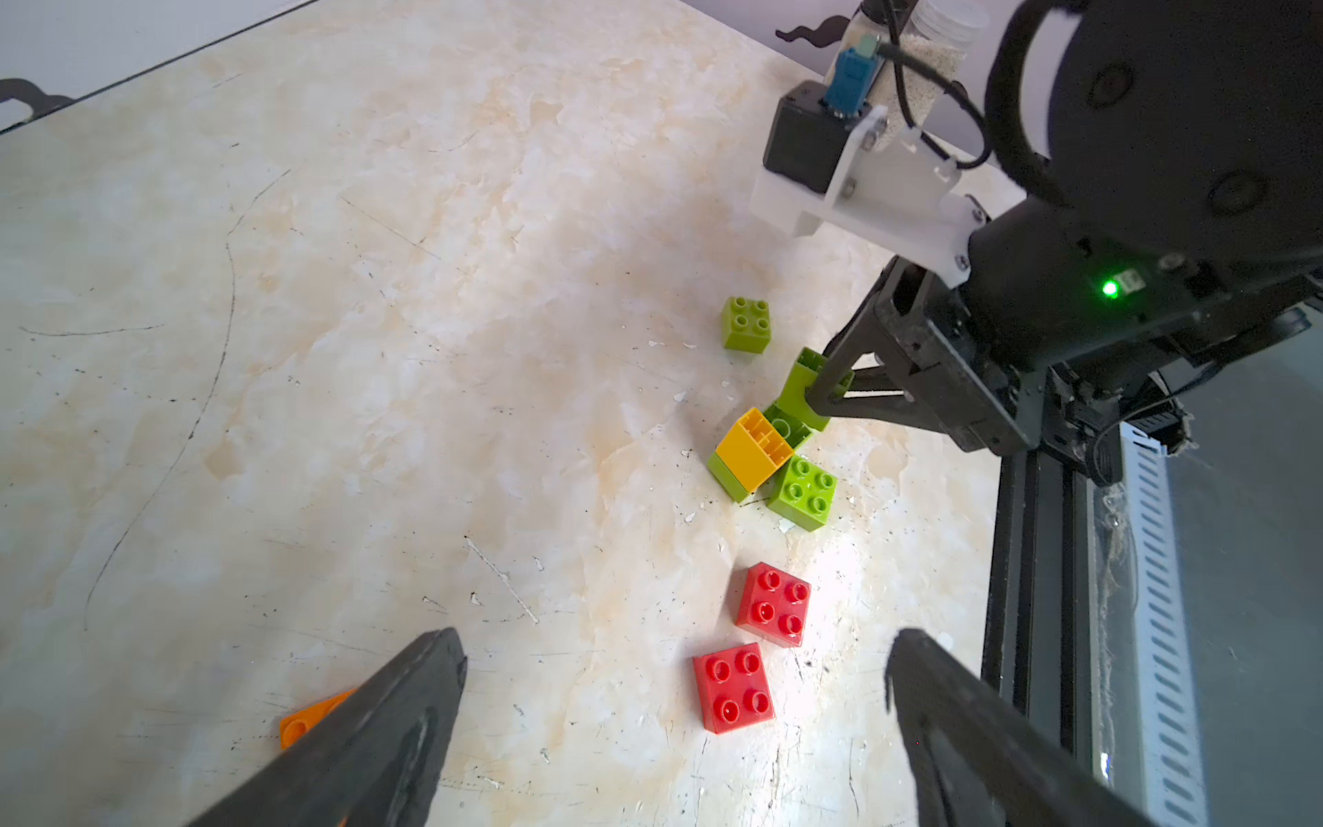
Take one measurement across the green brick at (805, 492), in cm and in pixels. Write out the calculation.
Actual size ≈ 3.5 cm
Edge pixels: (790, 520), (819, 468)
Apparent size = √((819 − 790)² + (520 − 468)²) = 60 px
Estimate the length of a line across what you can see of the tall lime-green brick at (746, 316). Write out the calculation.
Actual size ≈ 3.7 cm
Edge pixels: (746, 298), (746, 351)
Apparent size = 351 − 298 = 53 px
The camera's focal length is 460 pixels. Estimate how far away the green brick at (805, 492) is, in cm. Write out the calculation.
Depth = focal length × actual size ÷ apparent size = 460 × 3.5 ÷ 60 = 26.8 cm
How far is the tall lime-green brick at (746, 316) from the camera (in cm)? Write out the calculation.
Depth = focal length × actual size ÷ apparent size = 460 × 3.7 ÷ 53 = 32.1 cm
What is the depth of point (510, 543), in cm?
25.4
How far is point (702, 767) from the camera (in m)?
0.226
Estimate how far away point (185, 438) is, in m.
0.245
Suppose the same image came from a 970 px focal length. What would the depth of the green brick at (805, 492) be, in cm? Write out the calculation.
Depth = focal length × actual size ÷ apparent size = 970 × 3.5 ÷ 60 = 56.6 cm
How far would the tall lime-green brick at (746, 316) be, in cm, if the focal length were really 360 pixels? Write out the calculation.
Depth = focal length × actual size ÷ apparent size = 360 × 3.7 ÷ 53 = 25.1 cm
